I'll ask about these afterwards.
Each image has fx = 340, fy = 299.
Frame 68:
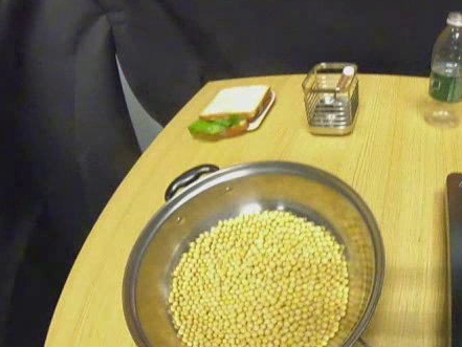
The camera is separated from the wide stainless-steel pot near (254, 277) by 32 centimeters.
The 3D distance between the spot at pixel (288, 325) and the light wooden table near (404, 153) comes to 32 centimeters.
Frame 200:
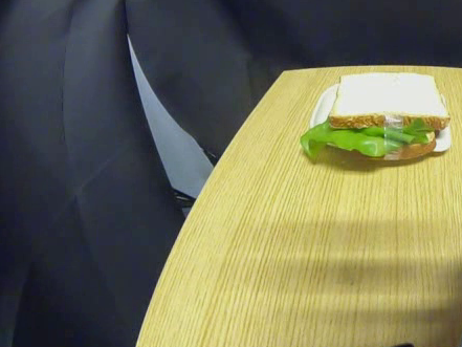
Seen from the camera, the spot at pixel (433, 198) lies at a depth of 22 centimeters.
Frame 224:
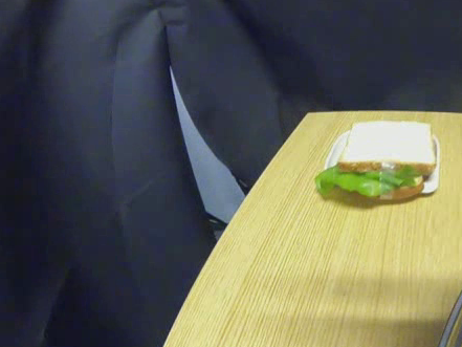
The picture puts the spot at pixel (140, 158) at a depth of 61 centimeters.
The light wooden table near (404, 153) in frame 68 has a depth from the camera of 43 centimeters.
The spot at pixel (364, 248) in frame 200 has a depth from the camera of 21 centimeters.
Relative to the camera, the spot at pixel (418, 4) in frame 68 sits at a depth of 52 centimeters.
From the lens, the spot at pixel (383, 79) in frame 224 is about 54 centimeters away.
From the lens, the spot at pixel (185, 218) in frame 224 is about 68 centimeters away.
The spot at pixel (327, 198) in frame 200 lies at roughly 27 centimeters from the camera.
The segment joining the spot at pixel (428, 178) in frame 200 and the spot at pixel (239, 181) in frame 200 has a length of 17 centimeters.
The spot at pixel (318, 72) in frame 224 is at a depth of 61 centimeters.
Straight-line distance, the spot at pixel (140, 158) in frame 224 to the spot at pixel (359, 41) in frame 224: 44 centimeters.
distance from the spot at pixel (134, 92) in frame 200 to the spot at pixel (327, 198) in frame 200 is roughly 44 centimeters
